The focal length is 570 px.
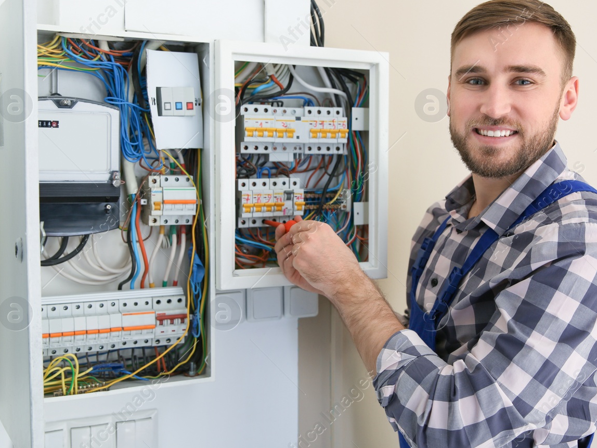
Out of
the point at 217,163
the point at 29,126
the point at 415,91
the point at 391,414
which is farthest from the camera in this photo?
the point at 415,91

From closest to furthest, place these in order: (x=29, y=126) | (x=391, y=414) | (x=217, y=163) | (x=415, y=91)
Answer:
(x=29, y=126) → (x=391, y=414) → (x=217, y=163) → (x=415, y=91)

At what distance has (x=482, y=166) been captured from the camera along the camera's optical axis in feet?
3.51

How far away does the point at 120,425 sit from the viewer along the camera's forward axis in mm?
1324

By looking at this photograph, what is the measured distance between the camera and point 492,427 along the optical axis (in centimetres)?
82

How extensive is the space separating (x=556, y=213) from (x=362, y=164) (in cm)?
53

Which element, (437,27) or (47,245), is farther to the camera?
(437,27)

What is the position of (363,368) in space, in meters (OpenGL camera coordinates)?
(0.18, -0.39, -1.53)

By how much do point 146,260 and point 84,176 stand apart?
0.77 ft

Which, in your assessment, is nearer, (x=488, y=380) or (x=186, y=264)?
(x=488, y=380)

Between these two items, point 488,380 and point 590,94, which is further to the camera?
point 590,94

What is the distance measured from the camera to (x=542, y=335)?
0.81 metres

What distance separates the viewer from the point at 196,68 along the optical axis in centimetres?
125

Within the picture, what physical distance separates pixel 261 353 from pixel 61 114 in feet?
2.37

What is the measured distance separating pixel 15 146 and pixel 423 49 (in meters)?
1.10

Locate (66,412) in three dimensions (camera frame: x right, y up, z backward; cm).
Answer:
(-51, -41, -130)

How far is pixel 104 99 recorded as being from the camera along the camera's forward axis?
4.08 ft

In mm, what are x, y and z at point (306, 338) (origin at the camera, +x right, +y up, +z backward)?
(22, -298, -1496)

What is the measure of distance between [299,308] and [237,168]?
39 centimetres

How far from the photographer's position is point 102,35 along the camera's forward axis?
1108 mm

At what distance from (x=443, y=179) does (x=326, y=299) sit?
484mm

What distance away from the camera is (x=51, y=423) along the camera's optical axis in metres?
1.28

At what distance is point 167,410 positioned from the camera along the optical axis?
137 centimetres
